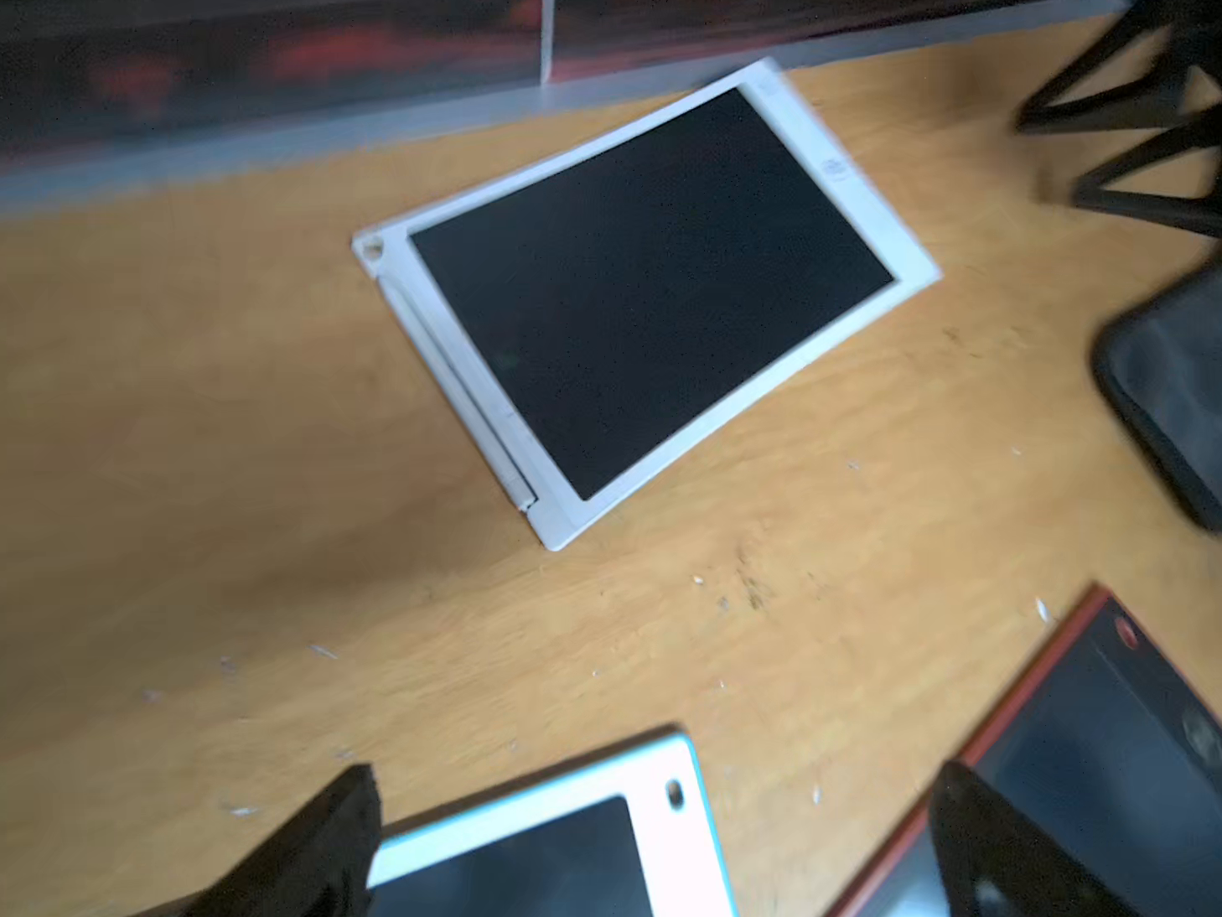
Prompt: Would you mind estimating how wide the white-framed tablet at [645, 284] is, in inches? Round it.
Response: Something like 6in.

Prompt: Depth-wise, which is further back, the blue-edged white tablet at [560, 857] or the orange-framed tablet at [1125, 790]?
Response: The orange-framed tablet is further.

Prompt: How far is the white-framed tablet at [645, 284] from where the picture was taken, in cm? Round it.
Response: 27cm.

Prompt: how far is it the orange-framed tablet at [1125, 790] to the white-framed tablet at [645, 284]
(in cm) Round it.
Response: The distance is about 30cm.

